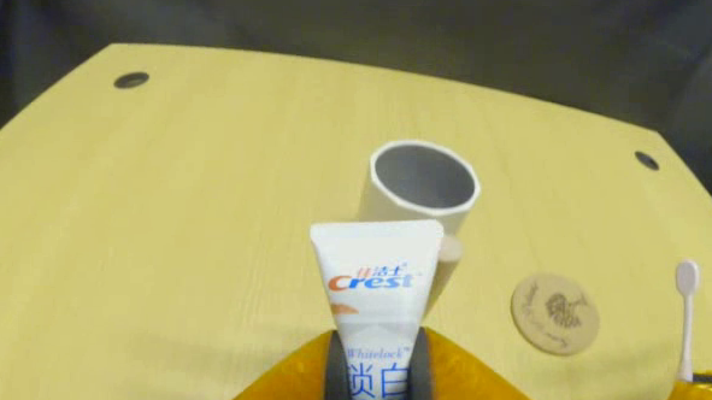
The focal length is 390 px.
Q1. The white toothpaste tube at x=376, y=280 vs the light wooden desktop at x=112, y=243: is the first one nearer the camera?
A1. yes

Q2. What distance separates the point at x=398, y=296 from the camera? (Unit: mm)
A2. 119

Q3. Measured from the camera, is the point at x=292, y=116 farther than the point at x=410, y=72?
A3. no

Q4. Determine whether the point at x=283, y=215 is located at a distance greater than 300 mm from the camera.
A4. yes

